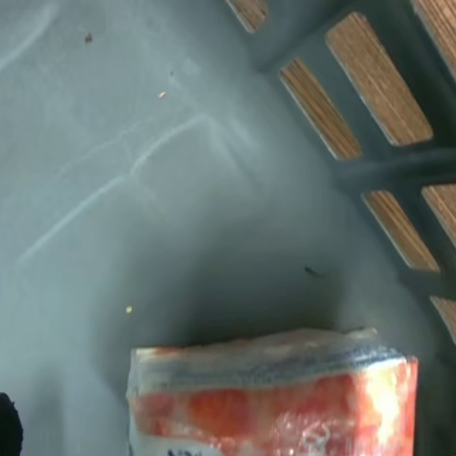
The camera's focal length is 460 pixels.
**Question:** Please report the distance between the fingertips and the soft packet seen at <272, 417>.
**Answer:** 0.007 m

